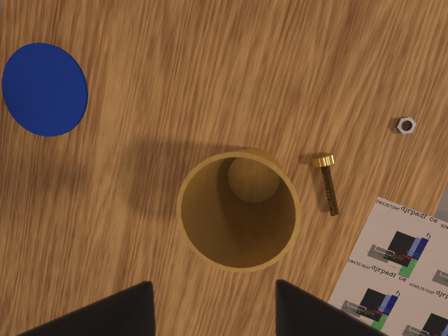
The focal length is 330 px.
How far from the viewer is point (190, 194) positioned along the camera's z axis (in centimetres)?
21.2

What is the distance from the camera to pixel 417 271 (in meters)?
0.29

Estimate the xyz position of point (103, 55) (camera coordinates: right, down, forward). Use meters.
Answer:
(-0.108, -0.102, 0.302)

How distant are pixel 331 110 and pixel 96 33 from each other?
0.717 feet

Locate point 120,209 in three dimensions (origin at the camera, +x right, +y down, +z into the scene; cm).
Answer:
(-10.1, 4.0, 32.8)

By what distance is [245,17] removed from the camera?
27.3 cm

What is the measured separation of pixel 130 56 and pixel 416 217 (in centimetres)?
28.8

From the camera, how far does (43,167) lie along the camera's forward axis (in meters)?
0.34

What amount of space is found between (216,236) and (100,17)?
0.718 feet

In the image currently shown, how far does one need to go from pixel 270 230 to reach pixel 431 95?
0.17 m

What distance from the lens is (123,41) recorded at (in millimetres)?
297

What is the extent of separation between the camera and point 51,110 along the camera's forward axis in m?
0.32

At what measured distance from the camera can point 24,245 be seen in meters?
0.36

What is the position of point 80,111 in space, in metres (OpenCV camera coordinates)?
(-0.133, -0.052, 0.312)

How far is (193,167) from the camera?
0.31 meters

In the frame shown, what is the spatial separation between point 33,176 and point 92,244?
90 mm

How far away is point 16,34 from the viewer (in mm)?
314
